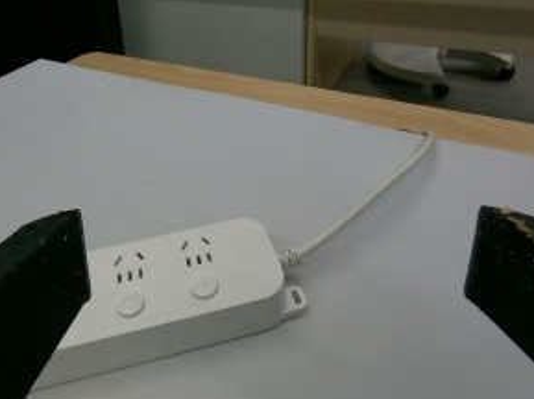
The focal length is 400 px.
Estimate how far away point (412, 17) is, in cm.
126.5
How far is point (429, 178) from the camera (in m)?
0.331
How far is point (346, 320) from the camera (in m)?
0.237
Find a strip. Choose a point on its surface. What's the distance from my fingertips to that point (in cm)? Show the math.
Where the fingertips would meet: at (267, 213), depth ≈ 11.2 cm
Strip: at (169, 289), depth ≈ 22.9 cm
Ahead = object depth − fingertip depth = 22.9 − 11.2 = 11.7 cm
Right of the fingertips ≈ -4.7 cm
Down from the fingertips ≈ 5.0 cm
Total distance = √(ahead² + right² + down²) = √(11.7² + (-4.7)² + 5.0²) = 13.6 cm
